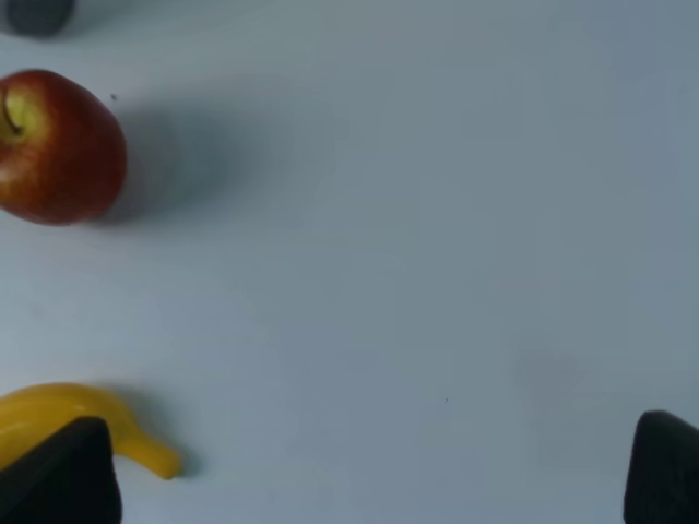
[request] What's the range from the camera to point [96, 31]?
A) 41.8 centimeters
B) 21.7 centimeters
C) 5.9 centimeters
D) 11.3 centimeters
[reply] A
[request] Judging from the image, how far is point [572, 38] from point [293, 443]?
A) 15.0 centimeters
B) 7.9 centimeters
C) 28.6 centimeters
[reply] C
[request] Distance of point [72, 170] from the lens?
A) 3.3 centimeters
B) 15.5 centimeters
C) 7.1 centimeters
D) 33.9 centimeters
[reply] D
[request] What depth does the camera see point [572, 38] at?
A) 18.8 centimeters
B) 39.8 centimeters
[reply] B
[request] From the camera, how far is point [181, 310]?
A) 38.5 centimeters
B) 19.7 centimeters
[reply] A
